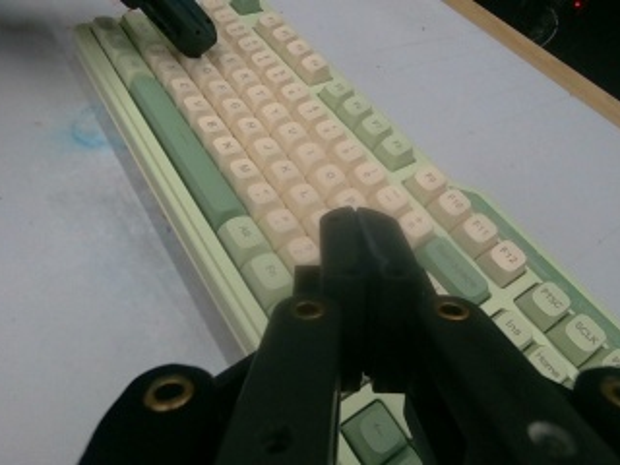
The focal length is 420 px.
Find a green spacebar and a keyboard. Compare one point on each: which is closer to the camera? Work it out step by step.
Green spacebar: at (214, 196), depth ≈ 20.3 cm
Keyboard: at (266, 146), depth ≈ 22.8 cm
Depths: 20.3 < 22.8
Closer: green spacebar
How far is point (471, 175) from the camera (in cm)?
29.7
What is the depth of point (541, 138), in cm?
34.3
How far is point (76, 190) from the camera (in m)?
0.223
